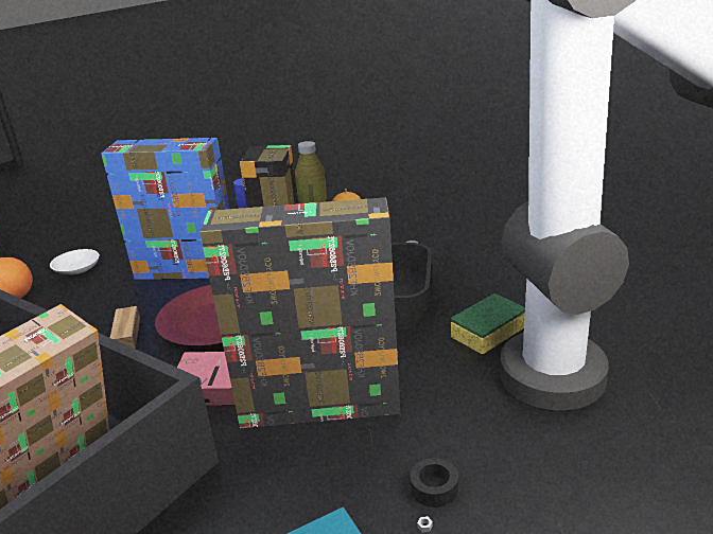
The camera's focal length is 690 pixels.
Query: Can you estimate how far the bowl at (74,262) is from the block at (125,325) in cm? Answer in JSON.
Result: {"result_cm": 29.9}
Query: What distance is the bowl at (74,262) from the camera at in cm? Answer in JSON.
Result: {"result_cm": 123.9}
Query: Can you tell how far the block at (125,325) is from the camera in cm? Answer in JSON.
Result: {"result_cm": 100.7}
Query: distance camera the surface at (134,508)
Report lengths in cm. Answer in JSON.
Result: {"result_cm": 69.5}
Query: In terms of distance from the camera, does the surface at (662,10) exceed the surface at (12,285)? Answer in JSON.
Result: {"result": false}
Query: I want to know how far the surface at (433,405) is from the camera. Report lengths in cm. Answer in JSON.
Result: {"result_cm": 83.9}
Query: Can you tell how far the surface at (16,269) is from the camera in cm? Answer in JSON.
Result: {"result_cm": 111.2}
